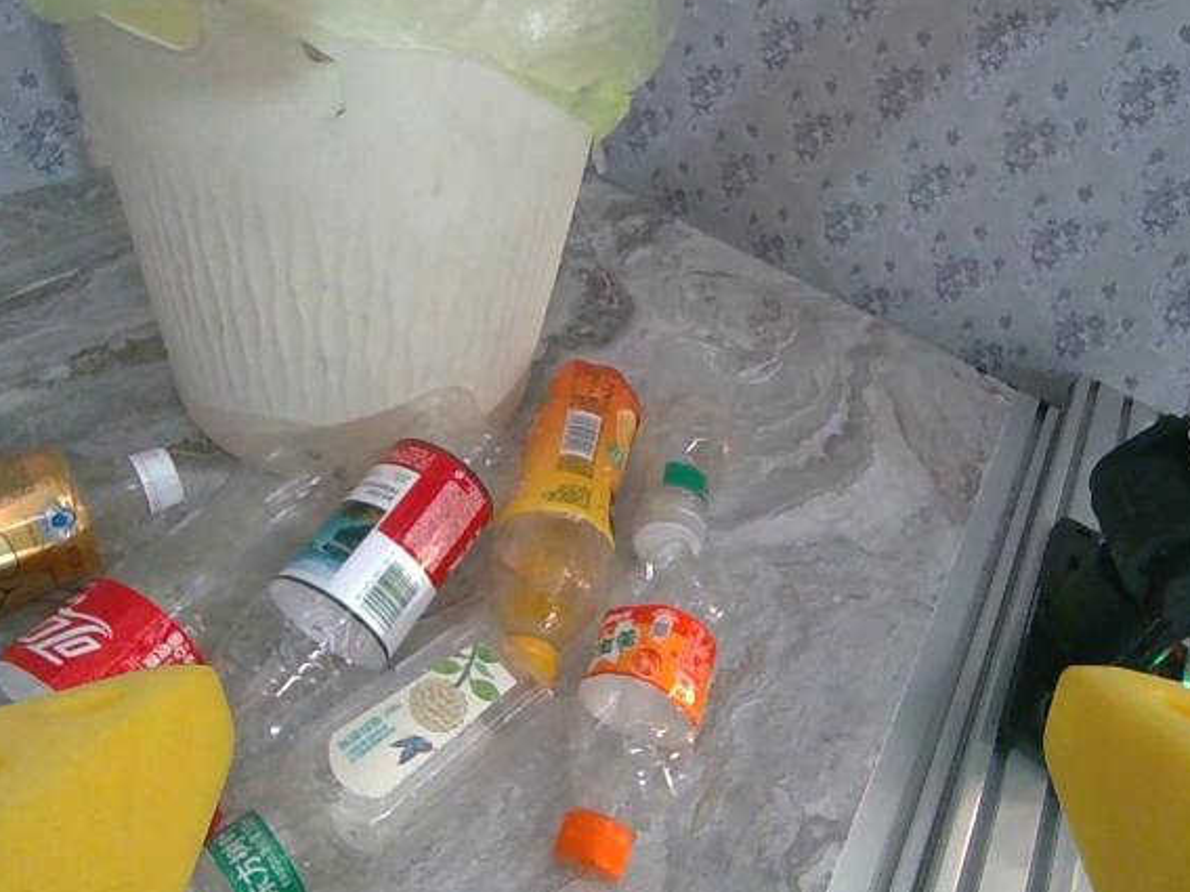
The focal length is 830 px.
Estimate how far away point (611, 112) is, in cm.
39.4
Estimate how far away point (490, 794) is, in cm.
36.3
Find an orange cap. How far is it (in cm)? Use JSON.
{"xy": [595, 842], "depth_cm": 33.0}
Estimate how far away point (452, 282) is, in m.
0.388
